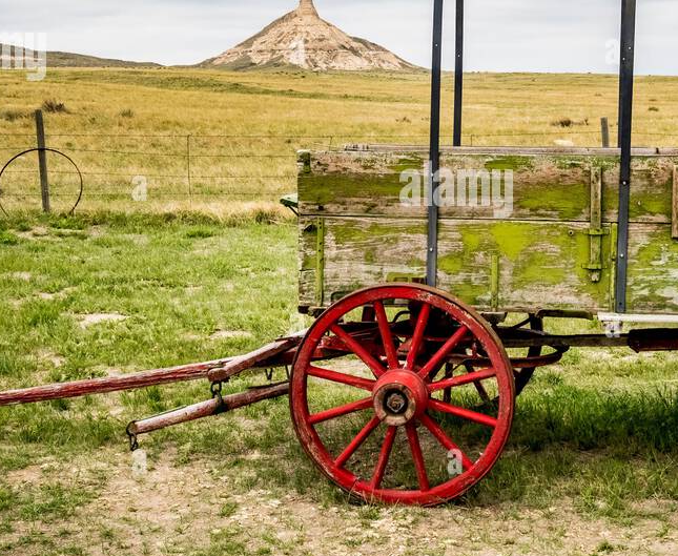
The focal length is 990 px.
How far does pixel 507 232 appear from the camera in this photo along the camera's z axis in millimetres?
5298

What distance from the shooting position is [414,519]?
5365 mm

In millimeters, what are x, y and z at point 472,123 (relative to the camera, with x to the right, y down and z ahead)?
(6230, -7223, 45489)

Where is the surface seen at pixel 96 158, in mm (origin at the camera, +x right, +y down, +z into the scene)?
(-6443, -3232, 27291)

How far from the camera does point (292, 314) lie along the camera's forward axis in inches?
397

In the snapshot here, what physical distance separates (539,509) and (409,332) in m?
1.27

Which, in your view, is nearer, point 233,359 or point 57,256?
point 233,359

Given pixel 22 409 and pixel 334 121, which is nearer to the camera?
pixel 22 409

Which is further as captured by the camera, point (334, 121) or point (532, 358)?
point (334, 121)

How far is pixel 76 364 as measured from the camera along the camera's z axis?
335 inches

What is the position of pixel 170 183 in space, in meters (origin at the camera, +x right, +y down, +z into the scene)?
(-3.52, -2.02, 21.40)

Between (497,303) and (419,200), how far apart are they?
709mm

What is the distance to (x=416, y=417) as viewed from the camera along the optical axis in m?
5.36

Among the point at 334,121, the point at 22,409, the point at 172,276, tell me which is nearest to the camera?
the point at 22,409

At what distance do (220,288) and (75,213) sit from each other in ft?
18.4

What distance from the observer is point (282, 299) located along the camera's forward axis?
35.5ft

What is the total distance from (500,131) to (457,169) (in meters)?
35.1

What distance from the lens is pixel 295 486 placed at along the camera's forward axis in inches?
235

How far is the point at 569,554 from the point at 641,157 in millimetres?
2109

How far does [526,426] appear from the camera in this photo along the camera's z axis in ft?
21.7

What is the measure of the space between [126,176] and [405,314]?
15808 mm

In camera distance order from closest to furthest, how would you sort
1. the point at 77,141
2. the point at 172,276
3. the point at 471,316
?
the point at 471,316 → the point at 172,276 → the point at 77,141

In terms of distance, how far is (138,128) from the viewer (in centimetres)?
3876
